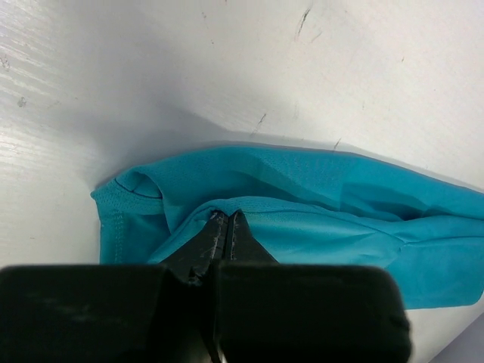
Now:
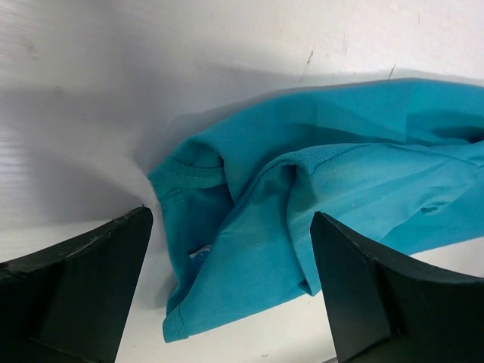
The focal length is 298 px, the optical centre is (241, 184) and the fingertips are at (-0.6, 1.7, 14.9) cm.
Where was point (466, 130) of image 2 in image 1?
[400, 207]
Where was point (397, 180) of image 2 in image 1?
[325, 242]
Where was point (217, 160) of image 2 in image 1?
[157, 192]
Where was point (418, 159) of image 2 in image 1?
[347, 226]
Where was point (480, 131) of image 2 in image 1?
[414, 211]
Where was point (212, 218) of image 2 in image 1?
[149, 243]
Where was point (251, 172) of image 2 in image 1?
[188, 209]
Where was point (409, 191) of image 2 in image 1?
[337, 254]
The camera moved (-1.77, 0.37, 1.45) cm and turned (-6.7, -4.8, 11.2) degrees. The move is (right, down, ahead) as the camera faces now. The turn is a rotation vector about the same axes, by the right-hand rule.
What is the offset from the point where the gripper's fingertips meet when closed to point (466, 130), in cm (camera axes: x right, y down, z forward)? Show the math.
Same point in image 1: (400, 207)
Lens distortion: small
Without the rotation = (400, 207) rotated by (6.7, 4.8, -11.2) degrees = (432, 137)
Disparity in x = 432 − 466 = -34 px
Pixels from centre = 432 − 241 = 191 px
Depth = (focal length × move right − pixels from centre × move ahead) ÷ disparity = (298 × (-1.77) − 191 × 1.45) ÷ (-34) = (-527.46 − 276.95) ÷ (-34) = -804.41 ÷ (-34) = 23.7 cm
Right of the camera ≈ 18.1 cm
Down from the camera ≈ -4.3 cm
From the fingertips = (right, down, depth) − fingertips = (18.1, -4.3, 23.7) − (-0.6, 1.7, 14.9) = (18.7, -6.0, 8.8) cm
Would the fingertips close on that exact spot? no
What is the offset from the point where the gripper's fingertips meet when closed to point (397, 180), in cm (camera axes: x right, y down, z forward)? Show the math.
Same point in image 1: (325, 242)
Lens distortion: small
Without the rotation = (325, 242) rotated by (6.7, 4.8, -11.2) degrees = (358, 188)
Disparity in x = 358 − 397 = -39 px
Pixels from centre = 358 − 241 = 117 px
Depth = (focal length × move right − pixels from centre × move ahead) ÷ disparity = (298 × (-1.77) − 117 × 1.45) ÷ (-39) = (-527.46 − 169.65) ÷ (-39) = -697.11 ÷ (-39) = 17.9 cm
Right of the camera = (x − centre x) × depth ÷ focal length = (397 − 241) × 17.9 ÷ 298 = 9.4 cm
Down from the camera = (y − centre y) × depth ÷ focal length = (180 − 184) × 17.9 ÷ 298 = -0.2 cm
From the fingertips = (right, down, depth) − fingertips = (9.4, -0.2, 17.9) − (-0.6, 1.7, 14.9) = (10.0, -1.9, 3.0) cm
Would the fingertips close on that exact spot? no
